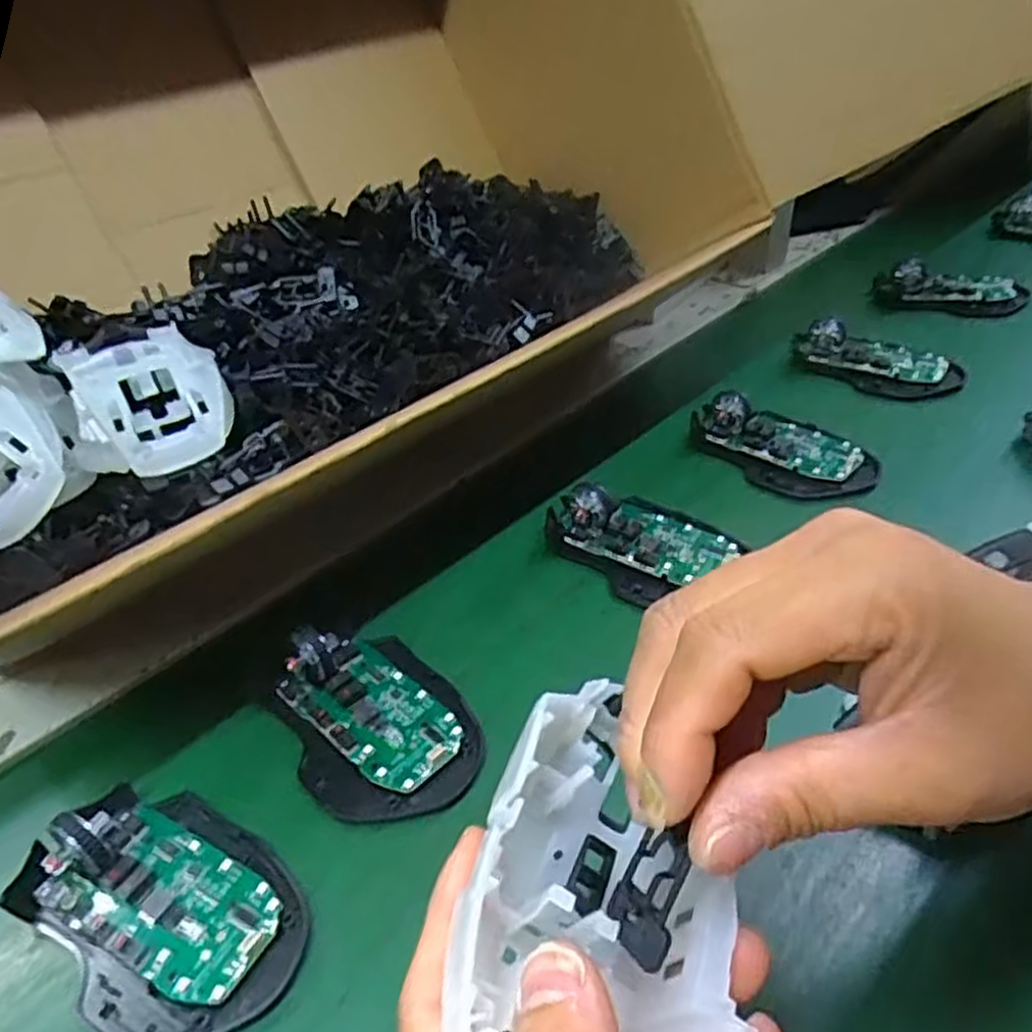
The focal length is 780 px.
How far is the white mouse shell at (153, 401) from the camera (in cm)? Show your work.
Edges: (74, 447), (234, 403)
True size ~ 7.1 cm
Apparent size = sqrt((234 - 74)**2 + (447 - 403)**2) = 166 px
Distance from the camera = focal length * true size / apparent size = 780 * 7.1 / 166 = 33.4 cm
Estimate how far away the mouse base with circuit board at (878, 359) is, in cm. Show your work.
Edges: (794, 336), (957, 391)
True size ~ 12.5 cm
Apparent size = sqrt((957 - 794)**2 + (391 - 336)**2) = 172 px
Distance from the camera = focal length * true size / apparent size = 780 * 12.5 / 172 = 56.7 cm
